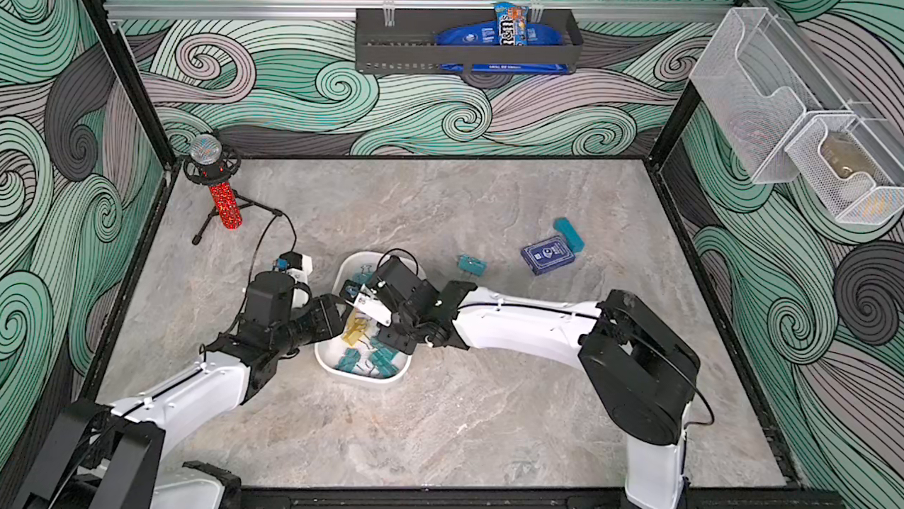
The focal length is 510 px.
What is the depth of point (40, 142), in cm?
82.6
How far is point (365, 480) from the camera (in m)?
0.788
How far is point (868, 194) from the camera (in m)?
0.628
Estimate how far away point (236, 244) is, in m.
1.086
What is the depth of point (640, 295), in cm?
100.1
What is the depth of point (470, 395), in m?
0.875
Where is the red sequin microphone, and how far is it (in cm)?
(210, 164), 87.6 cm
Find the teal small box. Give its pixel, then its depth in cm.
(574, 240), 106.6 cm
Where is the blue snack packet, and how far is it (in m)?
(511, 18), 0.921 m
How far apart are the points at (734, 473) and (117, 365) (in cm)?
102.5
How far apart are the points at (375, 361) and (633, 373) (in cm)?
48.9
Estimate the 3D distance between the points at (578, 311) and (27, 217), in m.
0.807
